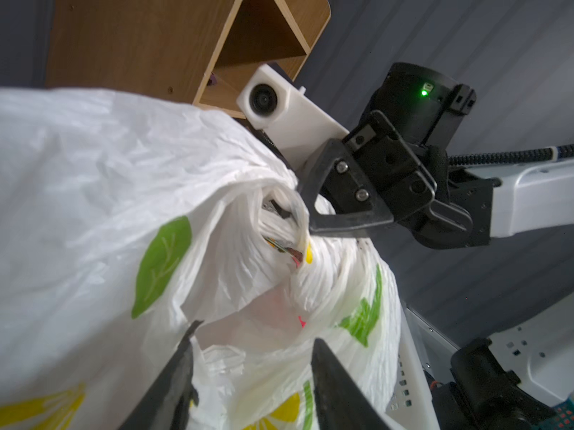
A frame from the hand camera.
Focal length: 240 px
### Describe the move, relative to the hand, that would put the fingertips at the plastic bag seen at <67, 176>.
0.045 metres to the left, 0.069 metres up and 0.003 metres back

